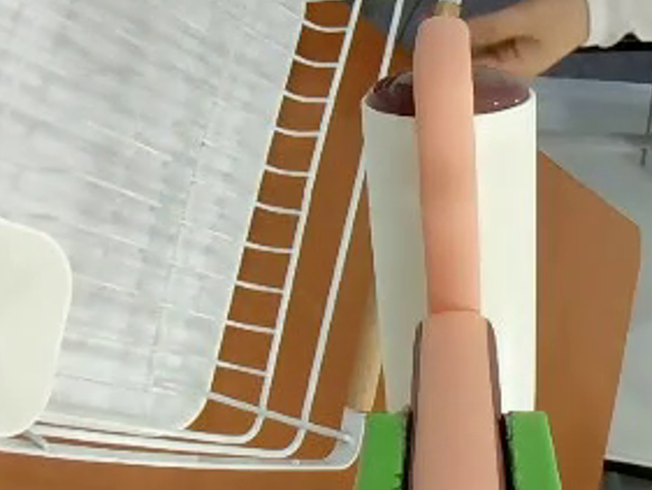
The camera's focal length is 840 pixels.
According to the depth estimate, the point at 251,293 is 55 cm from the camera.
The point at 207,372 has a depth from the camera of 53 cm.
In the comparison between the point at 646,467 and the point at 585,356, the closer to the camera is the point at 585,356.
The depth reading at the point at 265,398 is 55 cm.
